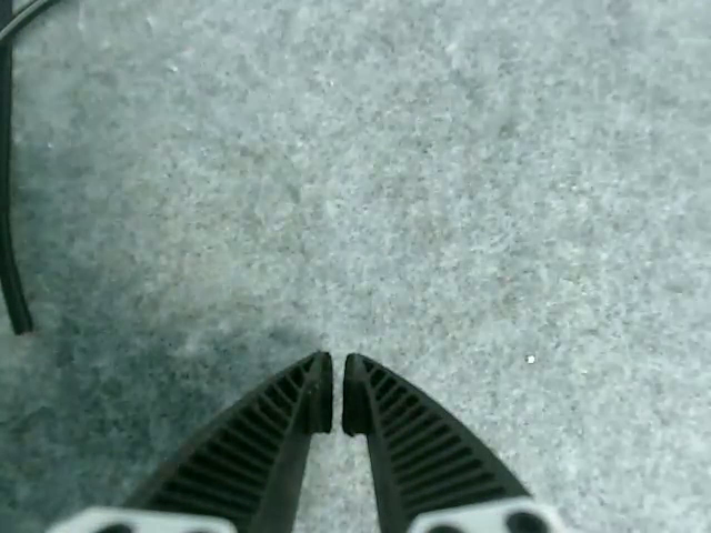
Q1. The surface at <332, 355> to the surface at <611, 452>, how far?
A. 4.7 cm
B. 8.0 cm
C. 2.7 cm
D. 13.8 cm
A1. B.

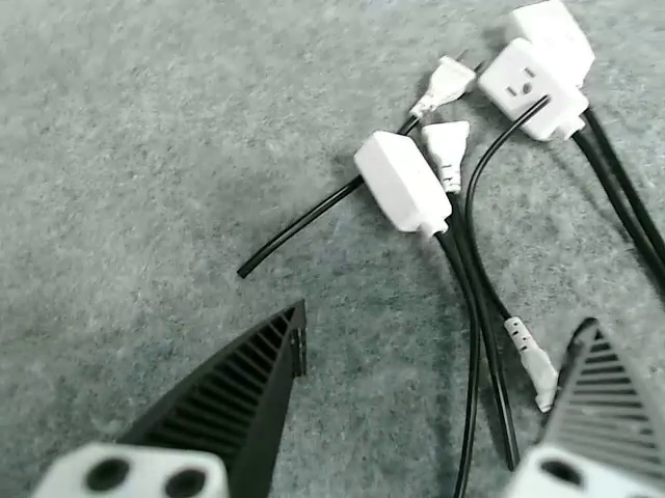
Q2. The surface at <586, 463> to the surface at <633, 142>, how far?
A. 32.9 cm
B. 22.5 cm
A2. B.

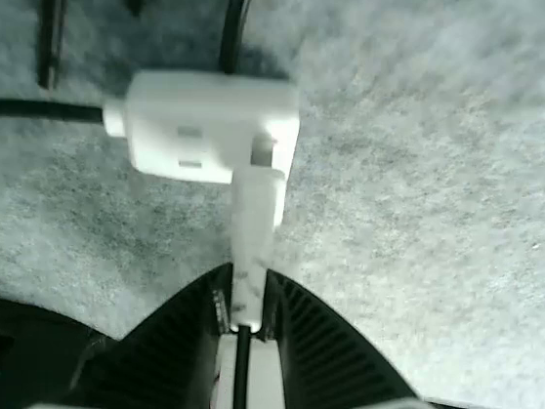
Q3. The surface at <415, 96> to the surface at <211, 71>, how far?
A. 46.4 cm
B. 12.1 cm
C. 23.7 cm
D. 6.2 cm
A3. D.

